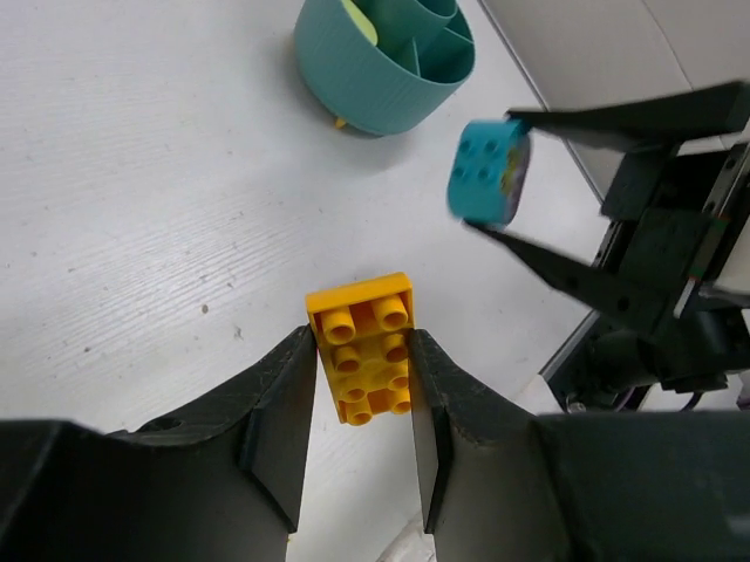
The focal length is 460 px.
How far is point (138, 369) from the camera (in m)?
0.270
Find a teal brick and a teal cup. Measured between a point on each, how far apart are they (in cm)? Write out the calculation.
Teal brick: at (486, 175), depth: about 26.6 cm
Teal cup: at (370, 88), depth: about 36.7 cm
Offset in the image plane: about 11.7 cm
Depth offset = 36.7 - 26.6 = 10.1 cm
Distance = sqrt(offset in the image plane^2 + depth offset^2) = sqrt(11.7^2 + 10.1^2) = 15.5 cm
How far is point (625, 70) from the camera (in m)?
0.650
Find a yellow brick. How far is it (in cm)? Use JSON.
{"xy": [366, 356], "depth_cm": 15.2}
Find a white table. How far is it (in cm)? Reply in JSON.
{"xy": [142, 233], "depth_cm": 29.6}
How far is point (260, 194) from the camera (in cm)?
35.5
